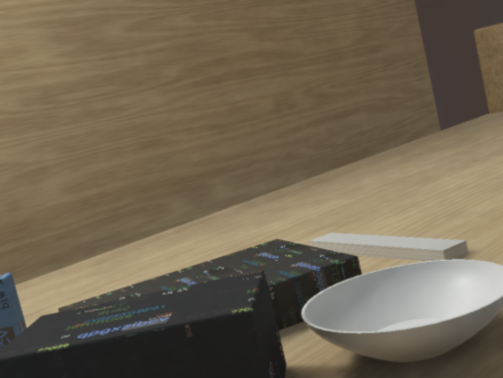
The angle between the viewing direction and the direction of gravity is 83°.
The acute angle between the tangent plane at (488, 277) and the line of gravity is 36°.
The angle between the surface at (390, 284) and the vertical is 41°.
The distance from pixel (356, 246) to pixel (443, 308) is 8 in.
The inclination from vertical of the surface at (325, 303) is 34°.
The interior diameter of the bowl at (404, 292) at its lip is 4 in.
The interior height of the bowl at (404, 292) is 1 in.
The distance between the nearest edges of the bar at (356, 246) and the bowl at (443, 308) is 4 in.
